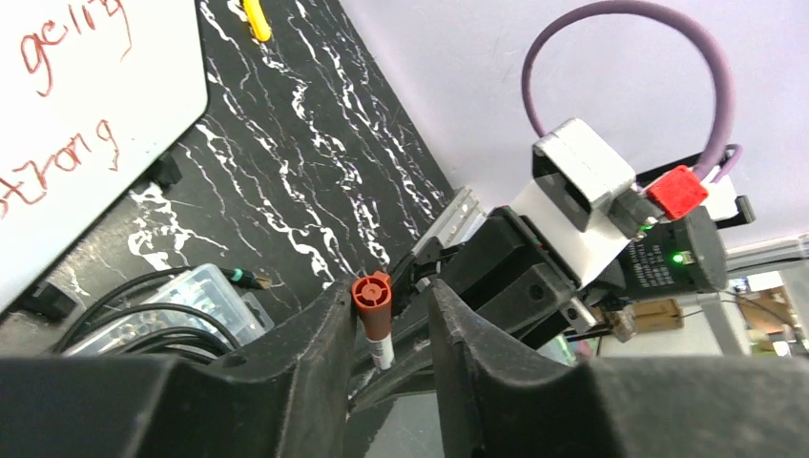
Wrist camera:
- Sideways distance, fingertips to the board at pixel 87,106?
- 213 millimetres left.
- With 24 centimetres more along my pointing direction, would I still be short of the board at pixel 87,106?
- No.
